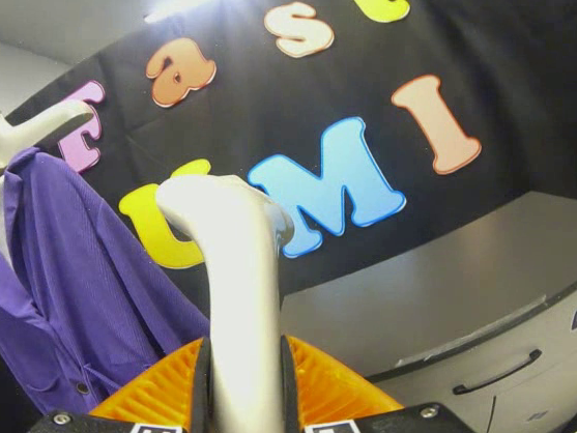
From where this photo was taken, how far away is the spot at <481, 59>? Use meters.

0.712 m from the camera.

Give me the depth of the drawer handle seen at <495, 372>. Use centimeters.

The depth is 29.9 cm.

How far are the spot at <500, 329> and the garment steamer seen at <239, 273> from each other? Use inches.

About 12.4 in, straight-line.

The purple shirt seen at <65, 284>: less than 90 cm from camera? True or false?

true

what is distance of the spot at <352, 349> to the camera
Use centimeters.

About 38.5 cm.

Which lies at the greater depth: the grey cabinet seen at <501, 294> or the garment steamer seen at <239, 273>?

The grey cabinet is the more distant one.

